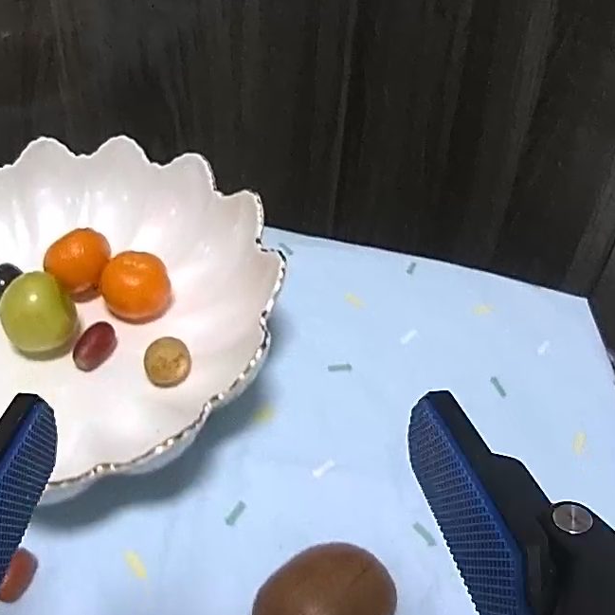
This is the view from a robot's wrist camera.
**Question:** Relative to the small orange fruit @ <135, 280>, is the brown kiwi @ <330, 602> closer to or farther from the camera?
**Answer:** closer

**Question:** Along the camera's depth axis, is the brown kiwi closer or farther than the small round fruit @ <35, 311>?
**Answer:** closer

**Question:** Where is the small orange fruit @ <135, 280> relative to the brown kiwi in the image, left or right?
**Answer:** left

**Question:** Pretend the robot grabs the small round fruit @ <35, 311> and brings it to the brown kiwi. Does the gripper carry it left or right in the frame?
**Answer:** right

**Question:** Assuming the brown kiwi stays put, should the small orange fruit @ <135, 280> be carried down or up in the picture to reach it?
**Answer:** down

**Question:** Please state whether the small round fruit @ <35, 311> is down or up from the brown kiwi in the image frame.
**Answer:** up

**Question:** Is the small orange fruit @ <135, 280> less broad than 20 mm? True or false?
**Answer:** false

